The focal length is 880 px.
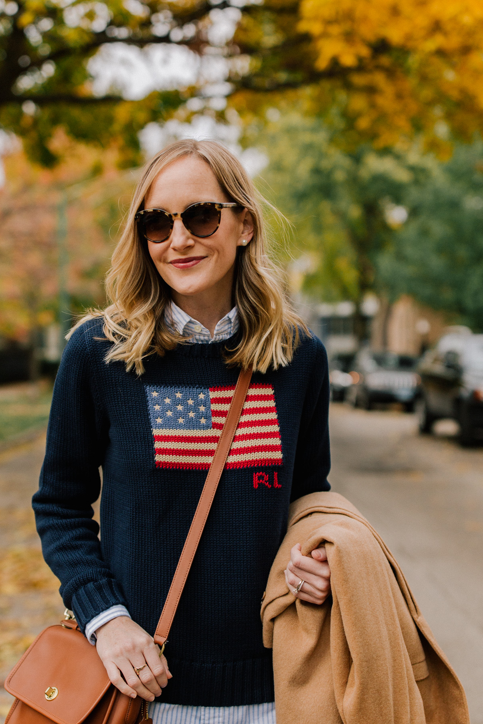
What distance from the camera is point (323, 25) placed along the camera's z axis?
844 cm

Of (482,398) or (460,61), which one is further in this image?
(482,398)

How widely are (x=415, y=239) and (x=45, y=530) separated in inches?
1053

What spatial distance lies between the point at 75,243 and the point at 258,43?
17.1 meters

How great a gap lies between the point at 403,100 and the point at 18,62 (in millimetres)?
4535

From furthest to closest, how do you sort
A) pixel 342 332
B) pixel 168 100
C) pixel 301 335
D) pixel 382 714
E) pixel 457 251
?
pixel 342 332 → pixel 457 251 → pixel 168 100 → pixel 301 335 → pixel 382 714

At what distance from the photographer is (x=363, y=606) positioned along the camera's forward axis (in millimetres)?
1552

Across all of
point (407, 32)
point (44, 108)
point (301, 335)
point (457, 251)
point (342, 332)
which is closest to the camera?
point (301, 335)

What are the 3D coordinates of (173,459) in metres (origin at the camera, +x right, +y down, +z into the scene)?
(-0.13, 0.19, 1.67)

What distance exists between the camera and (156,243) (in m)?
1.80

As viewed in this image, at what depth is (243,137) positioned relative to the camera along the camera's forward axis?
13.4 m

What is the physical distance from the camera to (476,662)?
4.65 m

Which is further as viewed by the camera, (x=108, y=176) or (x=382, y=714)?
(x=108, y=176)

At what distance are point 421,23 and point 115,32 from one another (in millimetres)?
3570

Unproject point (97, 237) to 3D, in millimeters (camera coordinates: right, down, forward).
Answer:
(-4592, -3954, 27971)

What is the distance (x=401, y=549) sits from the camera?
23.8 ft

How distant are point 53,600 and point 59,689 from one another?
4.43 m

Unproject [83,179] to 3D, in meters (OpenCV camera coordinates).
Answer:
(-3.50, -4.03, 19.42)

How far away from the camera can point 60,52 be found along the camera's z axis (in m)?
9.93

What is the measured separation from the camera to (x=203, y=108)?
1164cm

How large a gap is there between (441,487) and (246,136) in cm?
622

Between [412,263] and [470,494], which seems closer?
[470,494]

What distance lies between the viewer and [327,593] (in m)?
1.61
